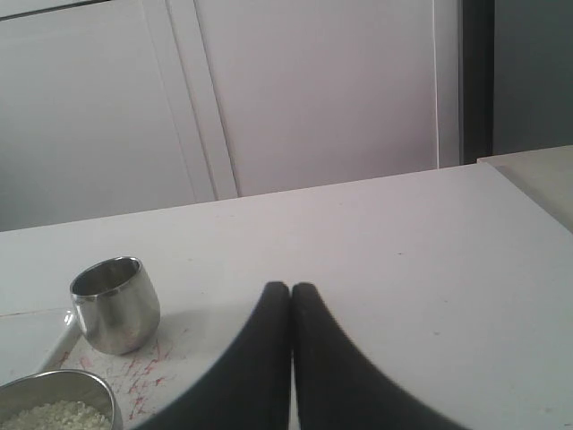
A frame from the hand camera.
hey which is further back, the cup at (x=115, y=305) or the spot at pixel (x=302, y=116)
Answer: The spot at pixel (x=302, y=116).
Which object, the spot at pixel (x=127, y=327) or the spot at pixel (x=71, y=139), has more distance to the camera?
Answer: The spot at pixel (x=71, y=139).
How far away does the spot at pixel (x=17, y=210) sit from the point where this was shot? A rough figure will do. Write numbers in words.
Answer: One hundred twenty-three centimetres.
